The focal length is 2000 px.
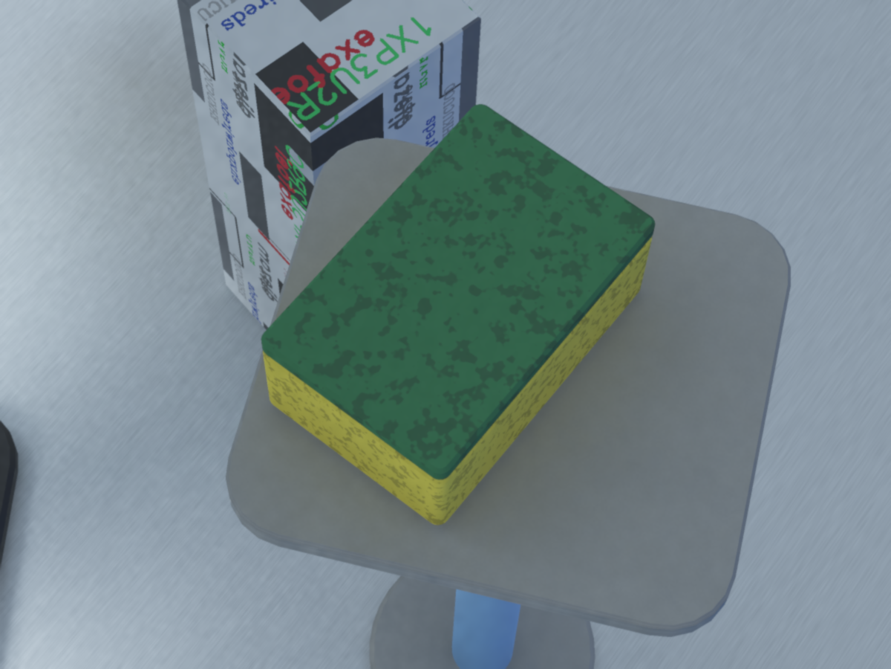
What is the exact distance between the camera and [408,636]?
0.773 metres

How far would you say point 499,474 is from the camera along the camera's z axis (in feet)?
1.732

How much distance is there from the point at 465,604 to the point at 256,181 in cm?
16.8

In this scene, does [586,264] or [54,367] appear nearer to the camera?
[586,264]

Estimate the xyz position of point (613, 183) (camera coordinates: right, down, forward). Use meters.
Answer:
(0.074, -0.066, 0.873)

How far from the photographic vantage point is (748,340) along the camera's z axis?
0.547 metres

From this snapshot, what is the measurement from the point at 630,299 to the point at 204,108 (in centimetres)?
22.6

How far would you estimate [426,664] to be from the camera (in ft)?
2.522

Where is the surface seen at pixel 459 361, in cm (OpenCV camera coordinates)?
(0.4, 0.7, 50.0)

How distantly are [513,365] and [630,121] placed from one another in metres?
0.406

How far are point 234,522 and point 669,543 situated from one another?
0.316 metres

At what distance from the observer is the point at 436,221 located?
51.7 centimetres

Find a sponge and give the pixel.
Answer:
[457,311]

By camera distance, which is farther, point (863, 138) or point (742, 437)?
point (863, 138)

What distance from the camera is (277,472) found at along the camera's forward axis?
0.527 m

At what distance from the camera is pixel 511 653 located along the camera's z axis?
2.508 ft

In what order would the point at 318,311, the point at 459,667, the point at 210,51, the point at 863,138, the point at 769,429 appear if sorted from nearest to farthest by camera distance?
the point at 318,311, the point at 210,51, the point at 459,667, the point at 769,429, the point at 863,138

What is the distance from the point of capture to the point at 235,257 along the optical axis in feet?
2.647
